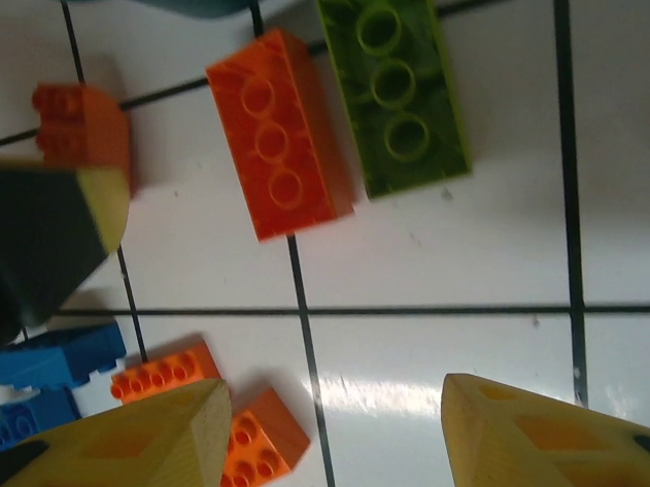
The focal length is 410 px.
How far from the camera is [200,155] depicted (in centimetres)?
17.6

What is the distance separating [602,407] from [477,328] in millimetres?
46

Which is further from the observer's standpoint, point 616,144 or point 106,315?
point 106,315

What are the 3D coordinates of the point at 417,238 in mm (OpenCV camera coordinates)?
(33, -2, 146)

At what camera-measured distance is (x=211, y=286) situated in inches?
7.37

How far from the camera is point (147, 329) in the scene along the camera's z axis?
20.9 cm

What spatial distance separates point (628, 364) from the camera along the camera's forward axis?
0.128m

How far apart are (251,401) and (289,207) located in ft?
0.307

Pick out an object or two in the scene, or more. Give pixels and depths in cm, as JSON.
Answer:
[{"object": "green lego", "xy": [392, 89], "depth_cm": 12.5}, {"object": "orange lego", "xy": [280, 132], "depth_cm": 13.8}]

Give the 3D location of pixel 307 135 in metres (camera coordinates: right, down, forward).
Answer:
(-0.006, -0.035, 0.132)

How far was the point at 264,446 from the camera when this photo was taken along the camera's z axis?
16.8cm

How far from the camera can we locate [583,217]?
0.410 feet

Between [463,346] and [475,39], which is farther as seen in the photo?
[463,346]

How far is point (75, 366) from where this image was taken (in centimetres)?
19.4

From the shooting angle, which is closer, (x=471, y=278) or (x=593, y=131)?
(x=593, y=131)

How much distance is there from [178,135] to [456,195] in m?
0.120

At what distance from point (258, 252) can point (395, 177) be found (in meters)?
0.073

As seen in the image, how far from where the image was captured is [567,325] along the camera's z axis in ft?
0.434
